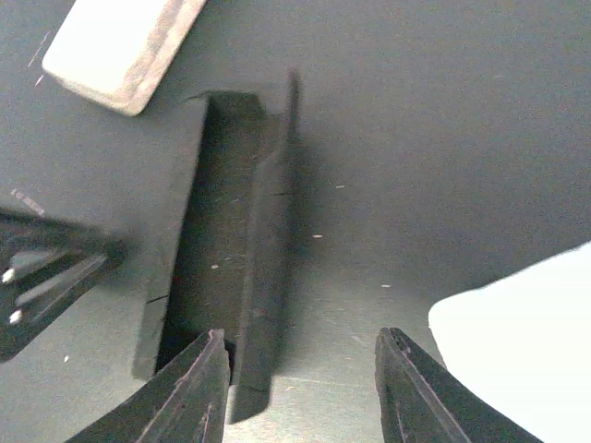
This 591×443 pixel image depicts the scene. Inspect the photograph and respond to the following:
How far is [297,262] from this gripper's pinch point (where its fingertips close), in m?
0.116

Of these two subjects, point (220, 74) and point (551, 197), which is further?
point (220, 74)

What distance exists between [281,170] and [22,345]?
0.150 metres

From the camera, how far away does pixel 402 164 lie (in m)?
0.210

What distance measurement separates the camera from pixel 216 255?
0.222 metres

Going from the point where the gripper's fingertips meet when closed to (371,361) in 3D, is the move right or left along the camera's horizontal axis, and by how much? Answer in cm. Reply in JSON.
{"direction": "right", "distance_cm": 4.0}

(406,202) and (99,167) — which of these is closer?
(406,202)

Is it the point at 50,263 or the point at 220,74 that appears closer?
the point at 50,263

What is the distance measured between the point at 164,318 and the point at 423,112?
0.630 ft

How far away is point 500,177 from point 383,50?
0.348ft

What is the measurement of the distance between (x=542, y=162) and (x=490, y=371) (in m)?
0.114

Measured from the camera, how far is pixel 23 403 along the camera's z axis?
23.0 cm

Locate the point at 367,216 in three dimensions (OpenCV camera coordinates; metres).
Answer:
(0.044, -0.004, 0.208)

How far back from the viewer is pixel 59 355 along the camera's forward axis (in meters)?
0.231

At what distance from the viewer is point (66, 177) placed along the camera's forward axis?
0.260 m

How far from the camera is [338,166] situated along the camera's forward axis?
217 millimetres

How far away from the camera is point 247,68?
0.246 meters

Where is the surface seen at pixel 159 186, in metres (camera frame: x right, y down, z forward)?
(-0.089, -0.024, 0.241)

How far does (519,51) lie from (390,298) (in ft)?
0.534

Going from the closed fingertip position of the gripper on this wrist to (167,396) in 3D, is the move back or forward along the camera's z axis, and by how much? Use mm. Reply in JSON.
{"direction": "back", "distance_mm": 36}

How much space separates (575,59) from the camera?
0.659 feet

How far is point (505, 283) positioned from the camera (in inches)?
7.28

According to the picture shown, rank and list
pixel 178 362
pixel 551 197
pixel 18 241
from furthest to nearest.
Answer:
pixel 551 197, pixel 18 241, pixel 178 362

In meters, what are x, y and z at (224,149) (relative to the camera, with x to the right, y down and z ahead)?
(-0.044, -0.048, 0.236)

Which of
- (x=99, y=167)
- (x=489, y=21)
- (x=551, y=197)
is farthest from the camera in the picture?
(x=99, y=167)

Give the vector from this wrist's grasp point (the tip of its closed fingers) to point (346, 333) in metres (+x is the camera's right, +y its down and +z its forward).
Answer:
(0.027, 0.027, 0.101)
